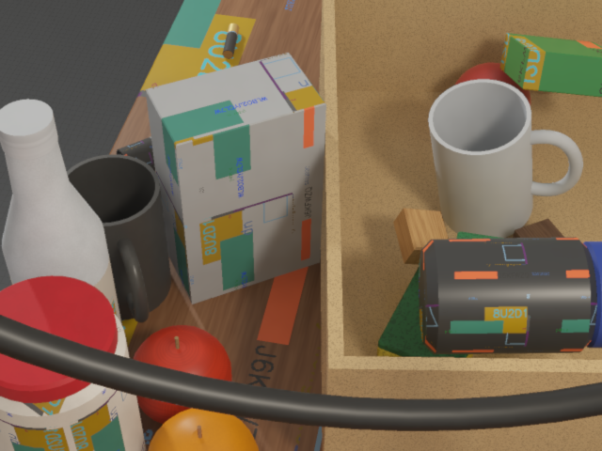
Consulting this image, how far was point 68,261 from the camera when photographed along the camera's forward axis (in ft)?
1.892

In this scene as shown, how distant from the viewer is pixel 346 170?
2.739ft

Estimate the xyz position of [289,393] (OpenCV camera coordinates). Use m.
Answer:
(-0.004, 0.054, 0.325)

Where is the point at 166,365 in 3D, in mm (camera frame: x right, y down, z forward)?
(-84, 88, 630)

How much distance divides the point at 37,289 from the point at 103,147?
1.295m

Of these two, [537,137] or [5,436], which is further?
[537,137]

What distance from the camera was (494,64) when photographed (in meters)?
0.833

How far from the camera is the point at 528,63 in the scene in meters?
0.746

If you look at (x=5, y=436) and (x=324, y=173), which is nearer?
(x=5, y=436)

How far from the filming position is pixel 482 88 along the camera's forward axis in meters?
0.740

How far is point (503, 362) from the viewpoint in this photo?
1.829 feet

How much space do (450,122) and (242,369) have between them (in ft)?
0.797

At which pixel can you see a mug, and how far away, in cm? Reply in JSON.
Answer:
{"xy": [496, 175], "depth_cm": 71.3}

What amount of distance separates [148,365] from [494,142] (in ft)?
1.719

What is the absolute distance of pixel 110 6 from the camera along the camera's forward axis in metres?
2.126

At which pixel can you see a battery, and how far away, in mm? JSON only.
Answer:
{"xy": [230, 40], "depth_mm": 950}

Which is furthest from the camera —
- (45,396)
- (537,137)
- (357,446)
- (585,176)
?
(585,176)

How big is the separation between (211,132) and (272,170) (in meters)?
0.061

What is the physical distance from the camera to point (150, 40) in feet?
6.699
